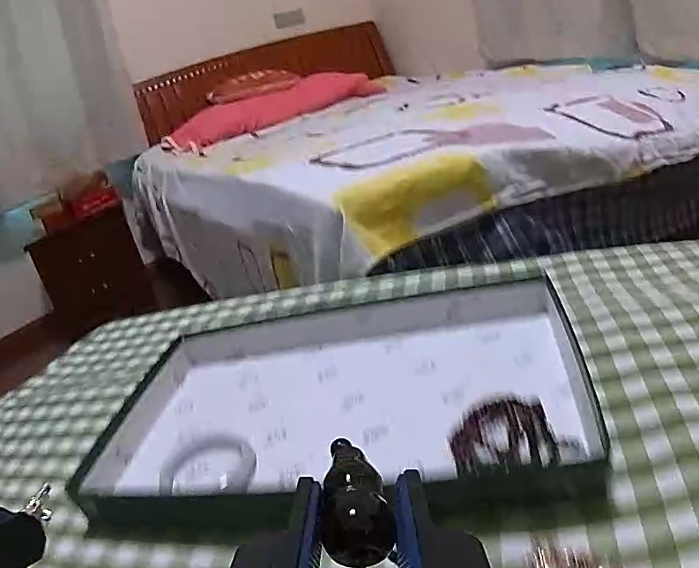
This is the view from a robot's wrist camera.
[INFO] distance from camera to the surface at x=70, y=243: 2.1 m
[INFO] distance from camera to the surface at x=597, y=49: 1.6 m
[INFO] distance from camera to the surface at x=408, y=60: 2.8 m
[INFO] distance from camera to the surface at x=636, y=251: 0.5 m
